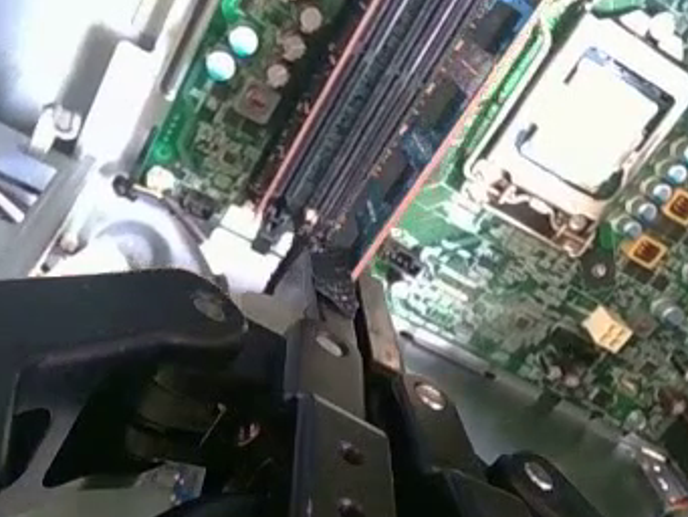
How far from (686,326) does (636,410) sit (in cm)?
3.9

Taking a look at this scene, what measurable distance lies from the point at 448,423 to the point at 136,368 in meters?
0.050

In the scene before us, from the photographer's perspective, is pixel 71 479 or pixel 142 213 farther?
pixel 142 213

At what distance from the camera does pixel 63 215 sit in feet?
0.731

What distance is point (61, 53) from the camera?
0.258m

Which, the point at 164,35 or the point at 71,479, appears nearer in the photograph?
the point at 71,479

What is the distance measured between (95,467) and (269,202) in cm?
15.3

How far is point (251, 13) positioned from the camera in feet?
0.787

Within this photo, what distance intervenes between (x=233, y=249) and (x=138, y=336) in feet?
0.587

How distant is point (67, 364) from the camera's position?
0.086 metres

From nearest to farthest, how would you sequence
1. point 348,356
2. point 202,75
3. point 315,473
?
point 315,473 < point 348,356 < point 202,75

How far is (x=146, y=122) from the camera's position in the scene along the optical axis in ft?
0.851

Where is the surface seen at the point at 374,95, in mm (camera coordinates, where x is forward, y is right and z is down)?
(249, 9, -49)

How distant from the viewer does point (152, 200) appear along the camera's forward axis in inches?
10.73

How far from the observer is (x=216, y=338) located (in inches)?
4.15

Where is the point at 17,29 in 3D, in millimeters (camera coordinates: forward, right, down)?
(254, -104, -72)

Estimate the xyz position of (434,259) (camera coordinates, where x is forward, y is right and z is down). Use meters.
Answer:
(0.280, 0.031, 0.001)

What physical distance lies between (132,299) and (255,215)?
14.5 cm

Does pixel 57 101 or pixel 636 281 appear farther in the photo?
pixel 636 281

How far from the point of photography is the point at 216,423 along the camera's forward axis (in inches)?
4.28

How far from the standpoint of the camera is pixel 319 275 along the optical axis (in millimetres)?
150

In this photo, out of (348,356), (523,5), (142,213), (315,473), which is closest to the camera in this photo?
(315,473)
